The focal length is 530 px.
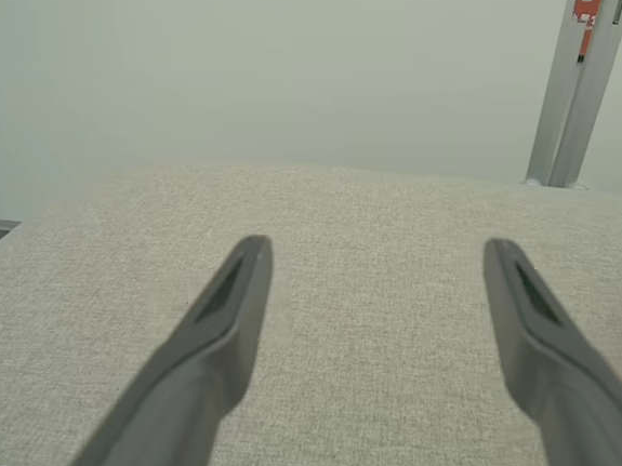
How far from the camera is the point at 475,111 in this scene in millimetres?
712

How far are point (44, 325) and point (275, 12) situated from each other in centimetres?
52.6

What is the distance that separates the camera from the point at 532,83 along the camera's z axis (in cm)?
67.9

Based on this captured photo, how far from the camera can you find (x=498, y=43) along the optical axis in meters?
0.66

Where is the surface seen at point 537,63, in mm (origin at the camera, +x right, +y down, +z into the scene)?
(298, -225, 666)

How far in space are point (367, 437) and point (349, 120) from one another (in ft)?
1.89

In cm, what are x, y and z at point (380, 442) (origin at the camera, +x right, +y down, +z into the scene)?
(3.0, 9.0, 22.6)

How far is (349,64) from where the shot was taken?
708 millimetres

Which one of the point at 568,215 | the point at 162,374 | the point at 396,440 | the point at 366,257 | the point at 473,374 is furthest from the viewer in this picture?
the point at 568,215

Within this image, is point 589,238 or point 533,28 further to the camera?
point 533,28

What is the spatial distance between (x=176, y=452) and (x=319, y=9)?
689 mm

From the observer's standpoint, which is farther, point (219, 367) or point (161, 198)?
point (161, 198)

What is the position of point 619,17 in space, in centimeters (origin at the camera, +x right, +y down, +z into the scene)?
(38.7, -27.2, 62.0)

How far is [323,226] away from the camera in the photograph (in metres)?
0.38

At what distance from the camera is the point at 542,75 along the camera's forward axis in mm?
671

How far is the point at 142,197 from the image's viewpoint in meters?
0.43

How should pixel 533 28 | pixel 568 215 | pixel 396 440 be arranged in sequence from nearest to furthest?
pixel 396 440, pixel 568 215, pixel 533 28

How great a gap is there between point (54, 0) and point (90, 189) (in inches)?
16.58

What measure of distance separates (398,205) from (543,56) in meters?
0.41

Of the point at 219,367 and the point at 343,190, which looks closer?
the point at 219,367

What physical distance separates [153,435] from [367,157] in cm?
72.4

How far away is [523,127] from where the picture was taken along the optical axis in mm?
712

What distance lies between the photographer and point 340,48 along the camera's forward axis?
69.9 cm
